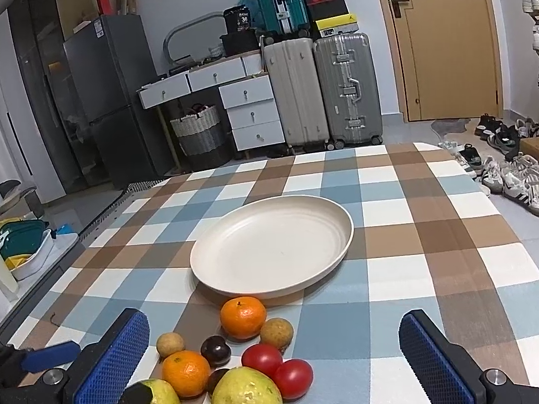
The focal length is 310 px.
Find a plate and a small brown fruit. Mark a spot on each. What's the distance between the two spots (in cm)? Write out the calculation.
Plate: pixel (269, 248), depth: about 38.0 cm
Small brown fruit: pixel (277, 331), depth: about 23.8 cm
Gap across the image: about 5.9 cm
Depth gap = 38.0 - 23.8 = 14.2 cm
Straight-line distance = sqrt(gap across the image^2 + depth gap^2) = sqrt(5.9^2 + 14.2^2) = 15.4 cm
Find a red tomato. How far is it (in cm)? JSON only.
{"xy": [294, 375], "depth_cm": 19.6}
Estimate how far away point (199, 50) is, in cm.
223.1
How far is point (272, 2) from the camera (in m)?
1.58
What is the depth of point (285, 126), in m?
2.03
